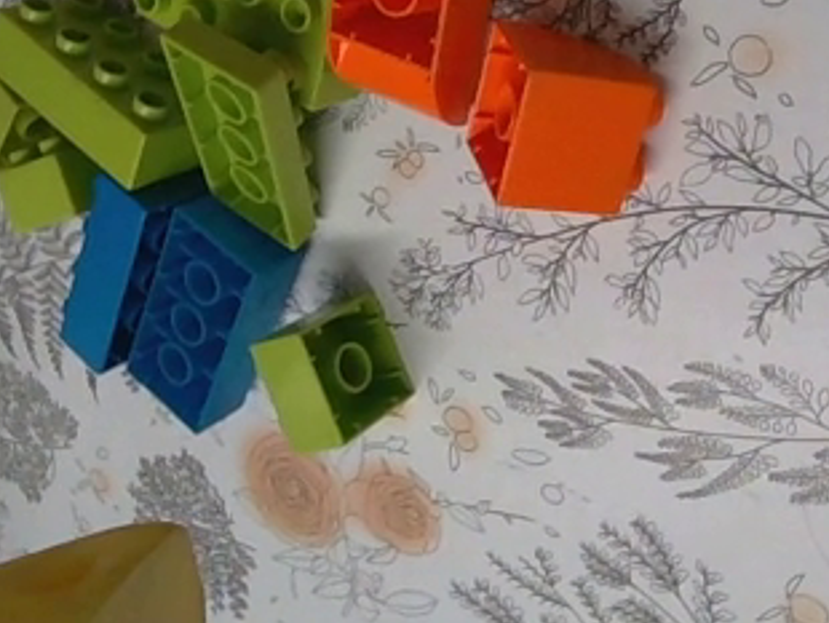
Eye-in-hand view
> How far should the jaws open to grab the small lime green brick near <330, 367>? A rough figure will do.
Roughly 4 cm.
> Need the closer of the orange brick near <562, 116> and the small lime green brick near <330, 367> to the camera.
The orange brick.
